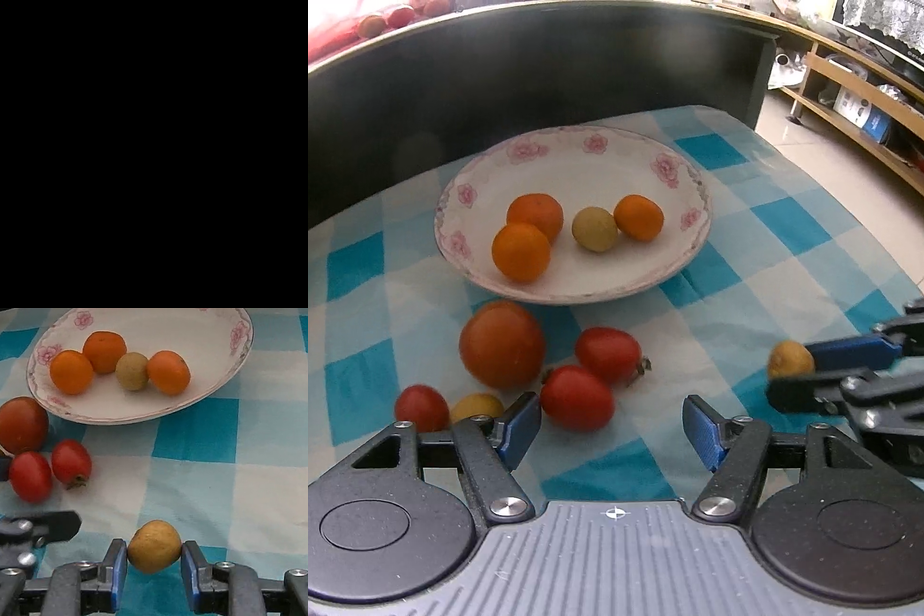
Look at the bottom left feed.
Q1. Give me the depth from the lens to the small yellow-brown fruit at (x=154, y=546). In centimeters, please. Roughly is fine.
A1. approximately 14 centimeters

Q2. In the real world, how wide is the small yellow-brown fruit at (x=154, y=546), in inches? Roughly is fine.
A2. approximately 1 inch

